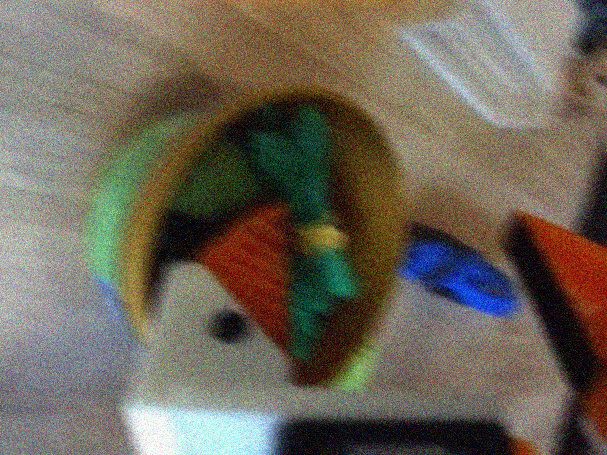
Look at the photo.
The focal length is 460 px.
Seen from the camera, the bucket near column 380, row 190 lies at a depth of 23.1 cm.
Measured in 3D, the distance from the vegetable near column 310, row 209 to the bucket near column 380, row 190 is 4.2 cm.
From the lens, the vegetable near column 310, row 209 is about 20.9 cm away.
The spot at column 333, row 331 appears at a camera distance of 23.7 cm.
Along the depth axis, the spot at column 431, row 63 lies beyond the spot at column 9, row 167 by 18.7 cm.
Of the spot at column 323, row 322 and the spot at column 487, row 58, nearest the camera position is the spot at column 323, row 322.
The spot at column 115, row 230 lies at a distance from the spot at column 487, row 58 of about 32.5 cm.
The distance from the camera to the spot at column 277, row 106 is 19.5 cm.
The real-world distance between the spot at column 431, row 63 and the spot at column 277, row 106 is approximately 24.1 cm.
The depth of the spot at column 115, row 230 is 17.8 cm.
